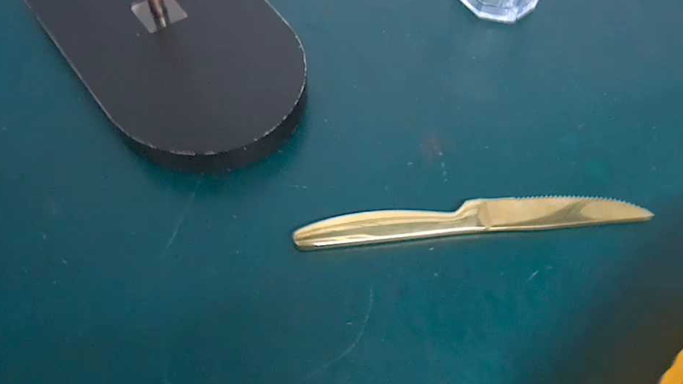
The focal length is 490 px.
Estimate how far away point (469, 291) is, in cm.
27.1
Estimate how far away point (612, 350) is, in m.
0.27
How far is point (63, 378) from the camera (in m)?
0.23
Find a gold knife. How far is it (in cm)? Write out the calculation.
Position in the image: (514, 213)
Edge pixels: (294, 232), (630, 204)
Size in the image = sqrt((630 - 294)^2 + (232 - 204)^2) = 337 px
Physical size ≈ 20.7 cm
Depth = focal length * physical size / size in the image = 490 * 20.7 / 337 = 30.1 cm
